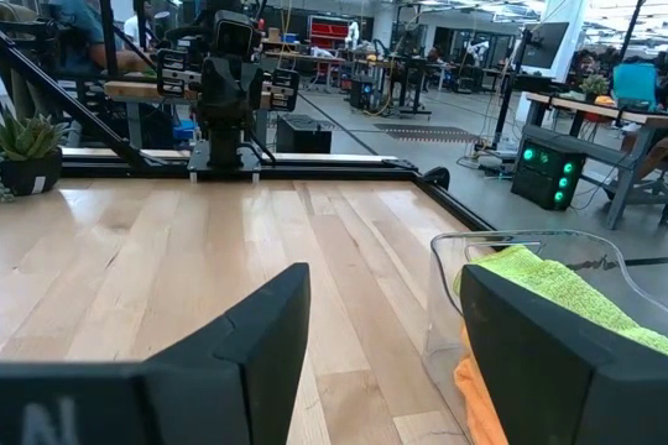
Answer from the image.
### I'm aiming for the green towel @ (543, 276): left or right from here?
I'm going with right.

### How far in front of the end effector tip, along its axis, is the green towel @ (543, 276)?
The green towel @ (543, 276) is 153 millimeters ahead.

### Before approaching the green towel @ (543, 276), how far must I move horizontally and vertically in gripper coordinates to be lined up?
It's 128 millimeters to the right and 76 millimeters down.

